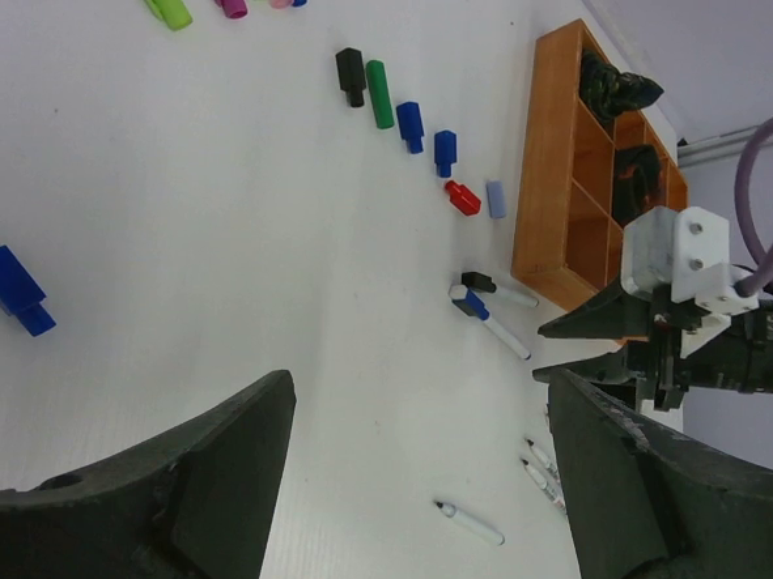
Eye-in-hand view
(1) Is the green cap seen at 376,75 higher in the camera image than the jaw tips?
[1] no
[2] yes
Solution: [2] yes
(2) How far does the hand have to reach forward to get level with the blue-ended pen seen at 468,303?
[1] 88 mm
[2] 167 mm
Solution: [2] 167 mm
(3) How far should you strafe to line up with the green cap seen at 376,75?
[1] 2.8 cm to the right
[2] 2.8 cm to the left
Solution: [2] 2.8 cm to the left
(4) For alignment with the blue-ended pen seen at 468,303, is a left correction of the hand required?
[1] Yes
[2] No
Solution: [2] No
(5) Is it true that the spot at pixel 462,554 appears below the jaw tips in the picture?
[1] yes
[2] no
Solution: [1] yes
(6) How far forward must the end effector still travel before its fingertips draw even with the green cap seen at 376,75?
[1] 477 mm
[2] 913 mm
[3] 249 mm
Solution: [3] 249 mm
